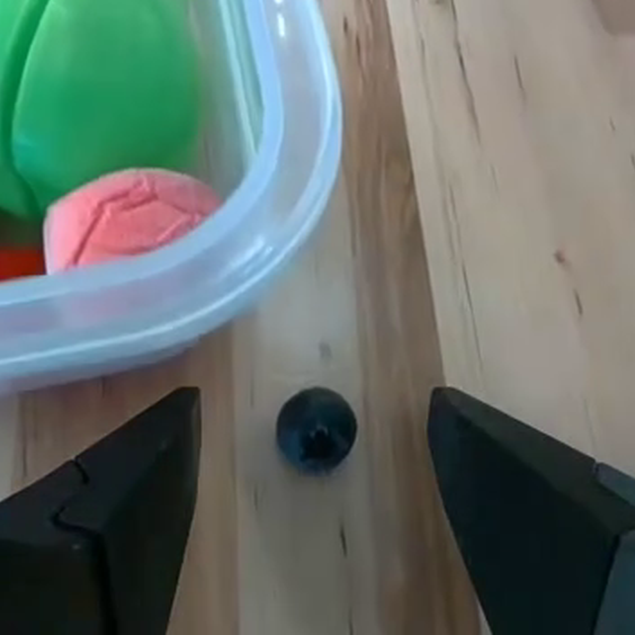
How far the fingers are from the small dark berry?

0.3cm

